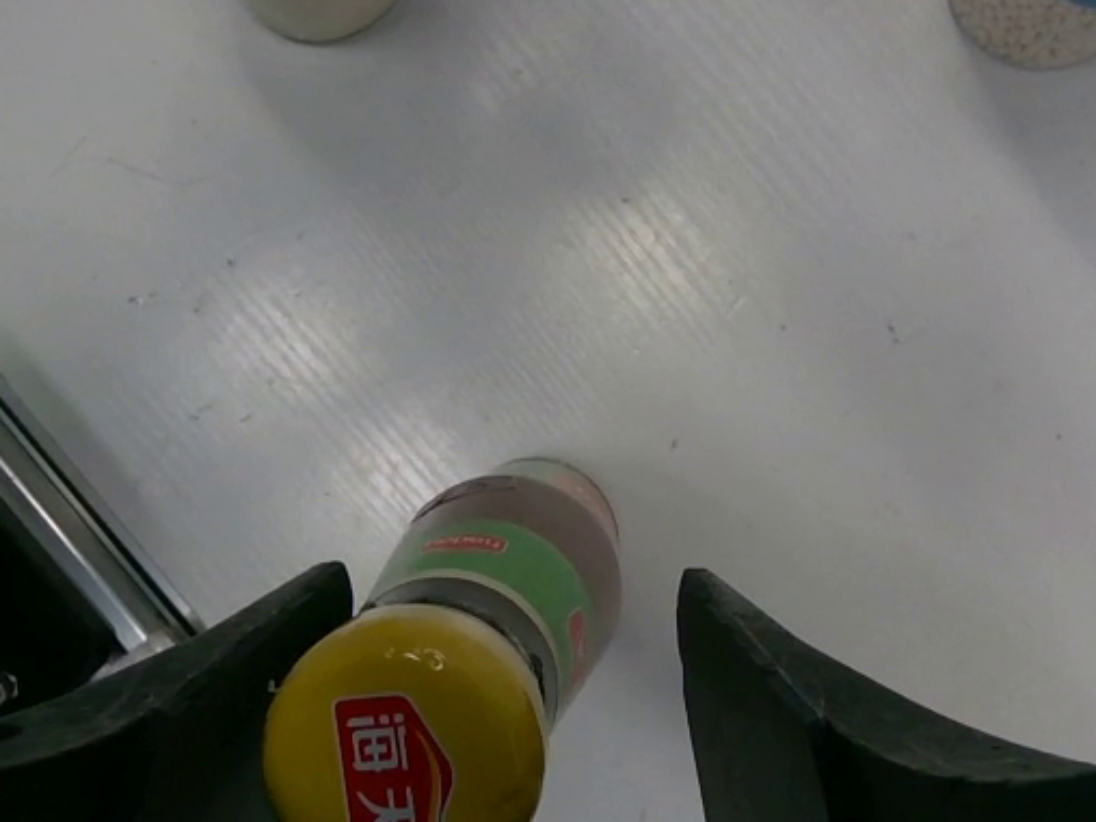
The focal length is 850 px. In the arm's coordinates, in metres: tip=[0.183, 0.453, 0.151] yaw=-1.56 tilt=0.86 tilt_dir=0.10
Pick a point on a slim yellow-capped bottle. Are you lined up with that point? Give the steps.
Slim yellow-capped bottle: at (409, 723)
Going straight down, the gripper lands at: (510, 585)
Offset right in the image ≈ -0.003 m
Offset up in the image ≈ -0.008 m
Image right, in the arm's axes = (cos(yaw), sin(yaw)) = (cos(-1.56), sin(-1.56)) = (0.011, -1.000)
Image up, in the arm's axes = (-sin(yaw), cos(yaw)) = (1.000, 0.011)
Move = offset right · image right + offset up · image up = -0.003 · (0.011, -1.000) + (-0.008) · (1.000, 0.011) = (-0.008, 0.003) m
New position = tip + move = (0.183, 0.453) + (-0.008, 0.003) = (0.175, 0.456) m
Distance to move = √((-0.008)² + 0.003²) = 0.009 m
Lined up (within 0.02 m)? 0.009 < 0.02, so yes
